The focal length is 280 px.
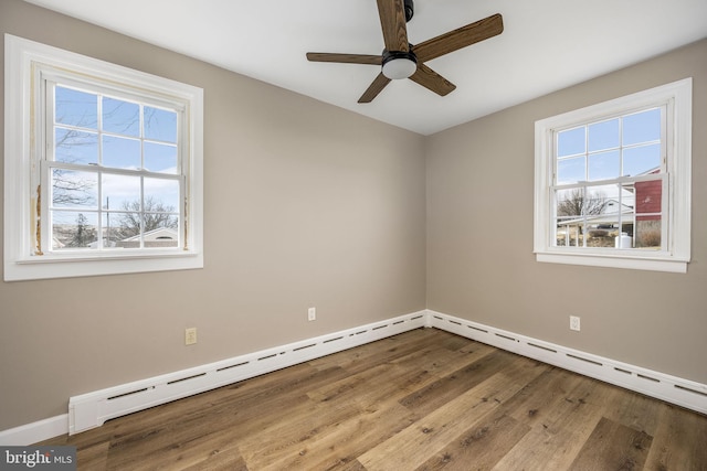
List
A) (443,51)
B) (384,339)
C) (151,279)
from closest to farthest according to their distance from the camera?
(443,51) → (151,279) → (384,339)

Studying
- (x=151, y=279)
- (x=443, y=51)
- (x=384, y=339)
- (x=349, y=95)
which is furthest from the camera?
(x=384, y=339)

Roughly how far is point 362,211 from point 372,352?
1.49m

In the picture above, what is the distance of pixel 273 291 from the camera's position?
250 cm

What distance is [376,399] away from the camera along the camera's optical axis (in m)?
2.05

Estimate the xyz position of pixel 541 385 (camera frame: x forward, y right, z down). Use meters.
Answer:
(2.24, 1.51, 1.20)

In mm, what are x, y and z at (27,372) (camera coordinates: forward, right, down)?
(1601, -1863, 782)

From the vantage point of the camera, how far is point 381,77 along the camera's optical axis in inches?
71.1

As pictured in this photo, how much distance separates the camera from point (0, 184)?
1532mm

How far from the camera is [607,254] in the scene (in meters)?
2.32

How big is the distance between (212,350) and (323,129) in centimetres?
219

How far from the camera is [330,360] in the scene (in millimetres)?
2691

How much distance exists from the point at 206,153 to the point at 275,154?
56 cm

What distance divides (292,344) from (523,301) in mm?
2293

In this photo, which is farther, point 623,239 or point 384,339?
point 384,339

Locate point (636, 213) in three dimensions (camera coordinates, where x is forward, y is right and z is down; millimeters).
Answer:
(2223, 2246, -175)

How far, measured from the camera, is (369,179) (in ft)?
10.4

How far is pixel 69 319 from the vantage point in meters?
1.71

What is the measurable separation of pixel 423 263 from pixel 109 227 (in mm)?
3176

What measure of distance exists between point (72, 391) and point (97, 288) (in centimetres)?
62

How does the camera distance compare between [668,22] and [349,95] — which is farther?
[349,95]

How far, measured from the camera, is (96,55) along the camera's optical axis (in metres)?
1.78

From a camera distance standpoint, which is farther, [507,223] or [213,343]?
[507,223]
